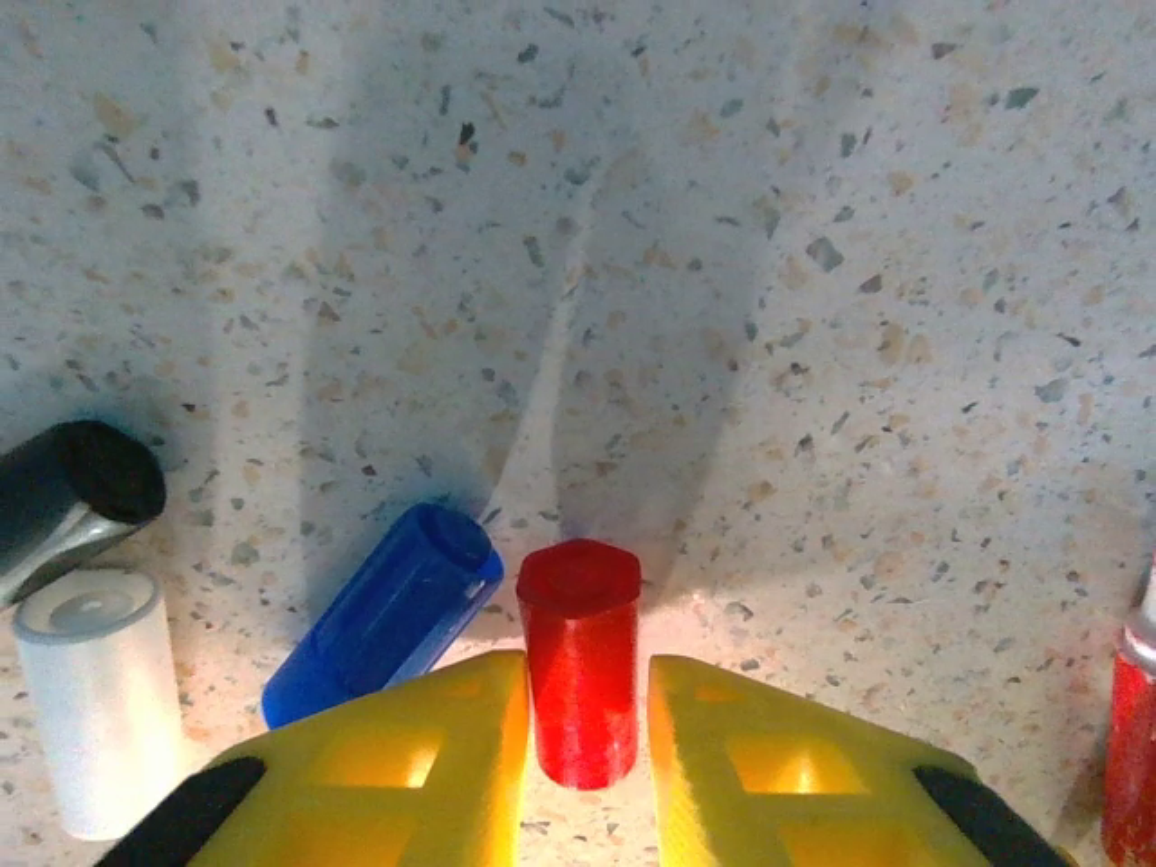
To keep the red pen cap at x=580, y=586 from colliding with the white cylinder at x=94, y=649, which sideways direction in the image should it not be moved, right or left?
A. left
B. right
A

Mirror the photo across its vertical centre line. From the blue pen cap at x=430, y=573, which way is the white cylinder at x=94, y=649 now, right or left?
A. left
B. right
B

